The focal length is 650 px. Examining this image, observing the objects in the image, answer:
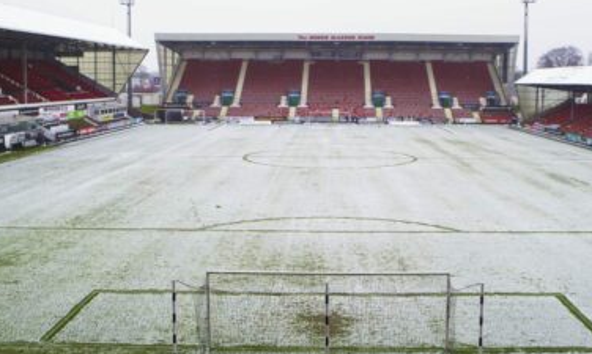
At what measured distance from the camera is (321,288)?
14619mm

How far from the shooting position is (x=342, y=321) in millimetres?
12829

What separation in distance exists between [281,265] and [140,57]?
5241cm

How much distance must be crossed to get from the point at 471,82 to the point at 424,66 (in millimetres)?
6310

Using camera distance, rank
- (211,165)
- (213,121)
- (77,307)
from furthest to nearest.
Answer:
(213,121)
(211,165)
(77,307)

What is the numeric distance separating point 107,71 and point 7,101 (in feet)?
77.4

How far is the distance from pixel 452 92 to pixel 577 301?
59908 mm

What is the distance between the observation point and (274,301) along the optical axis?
45.7 ft

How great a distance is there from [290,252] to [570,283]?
279 inches

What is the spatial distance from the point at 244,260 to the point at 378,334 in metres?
5.48

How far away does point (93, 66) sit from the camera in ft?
223

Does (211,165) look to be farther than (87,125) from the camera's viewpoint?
No

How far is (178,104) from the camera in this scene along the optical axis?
7049 cm

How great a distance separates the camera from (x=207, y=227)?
67.6 feet

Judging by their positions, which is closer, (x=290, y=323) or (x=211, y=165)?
(x=290, y=323)

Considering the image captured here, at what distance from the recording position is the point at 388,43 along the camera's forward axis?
71.7 metres

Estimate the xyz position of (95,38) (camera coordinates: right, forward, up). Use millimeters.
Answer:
(-15697, 51424, 10878)

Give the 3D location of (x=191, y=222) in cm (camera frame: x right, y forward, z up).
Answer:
(-338, 2128, -147)

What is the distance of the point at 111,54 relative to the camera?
67.9 meters

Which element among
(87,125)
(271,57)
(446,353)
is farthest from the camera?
(271,57)

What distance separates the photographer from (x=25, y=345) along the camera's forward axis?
39.0ft

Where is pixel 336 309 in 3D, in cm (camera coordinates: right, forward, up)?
(84, 1353, -273)

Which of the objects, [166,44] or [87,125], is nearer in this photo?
[87,125]
